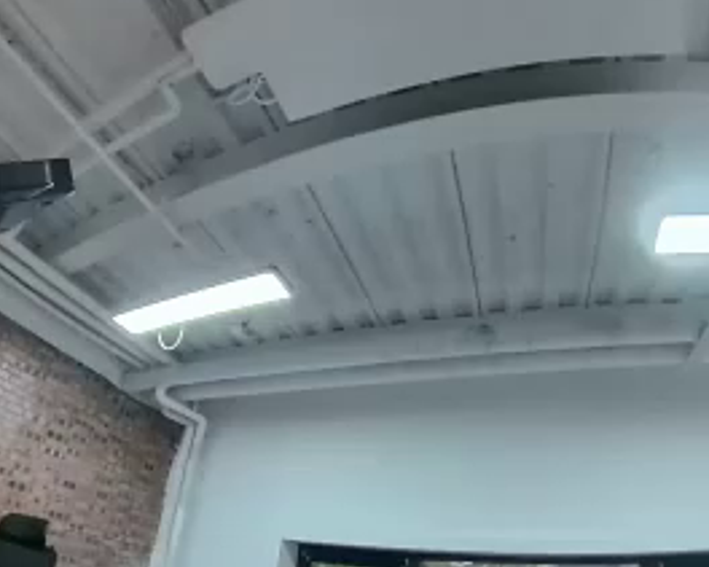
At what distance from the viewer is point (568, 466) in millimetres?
2083

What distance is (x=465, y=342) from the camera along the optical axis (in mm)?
2115

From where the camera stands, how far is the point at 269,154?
1.719 metres

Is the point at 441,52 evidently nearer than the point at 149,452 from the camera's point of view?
Yes

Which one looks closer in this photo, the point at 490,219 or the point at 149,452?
the point at 490,219

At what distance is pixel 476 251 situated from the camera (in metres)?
2.263

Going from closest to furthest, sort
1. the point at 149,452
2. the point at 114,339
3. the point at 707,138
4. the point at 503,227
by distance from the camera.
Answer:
1. the point at 707,138
2. the point at 503,227
3. the point at 114,339
4. the point at 149,452

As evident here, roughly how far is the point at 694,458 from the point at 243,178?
2.848 metres

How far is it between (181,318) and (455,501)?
192.0cm

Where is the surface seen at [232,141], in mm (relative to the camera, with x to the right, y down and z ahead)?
(-540, -655, 1871)

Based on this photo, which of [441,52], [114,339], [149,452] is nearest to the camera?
[441,52]

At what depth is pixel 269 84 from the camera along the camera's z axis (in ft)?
4.574

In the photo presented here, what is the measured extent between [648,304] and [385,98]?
6.393ft

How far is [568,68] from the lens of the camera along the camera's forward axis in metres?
1.435

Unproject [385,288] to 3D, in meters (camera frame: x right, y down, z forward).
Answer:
(0.191, 0.029, 2.579)

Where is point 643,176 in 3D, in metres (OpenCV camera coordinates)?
(1.304, -0.578, 1.713)

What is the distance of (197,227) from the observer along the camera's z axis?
2306 mm

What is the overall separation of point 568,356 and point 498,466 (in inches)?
31.97

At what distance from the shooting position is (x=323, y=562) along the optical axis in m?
2.370

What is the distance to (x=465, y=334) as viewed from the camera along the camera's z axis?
214.5cm

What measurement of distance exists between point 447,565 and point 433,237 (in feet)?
6.579

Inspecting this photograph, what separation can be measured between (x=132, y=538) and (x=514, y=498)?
2808mm

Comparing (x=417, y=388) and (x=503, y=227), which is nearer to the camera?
(x=503, y=227)
